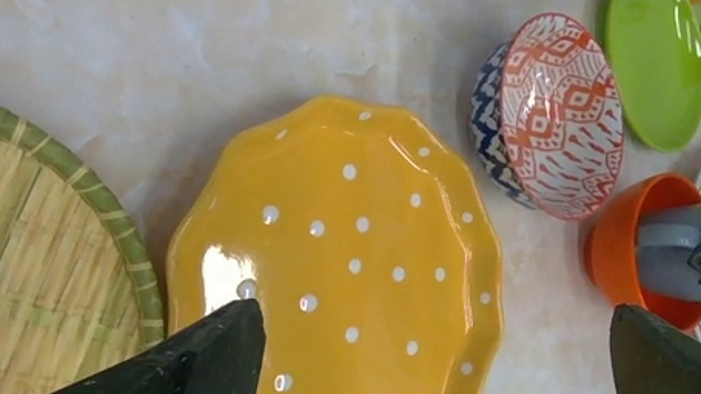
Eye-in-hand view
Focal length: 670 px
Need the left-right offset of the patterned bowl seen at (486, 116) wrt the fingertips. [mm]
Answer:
It comes to 28 mm right.
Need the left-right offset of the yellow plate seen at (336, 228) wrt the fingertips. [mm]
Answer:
It comes to 47 mm left.
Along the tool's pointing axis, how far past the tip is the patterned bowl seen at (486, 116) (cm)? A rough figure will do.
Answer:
Around 20 cm to go.
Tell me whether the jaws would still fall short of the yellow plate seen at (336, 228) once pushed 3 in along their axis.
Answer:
yes
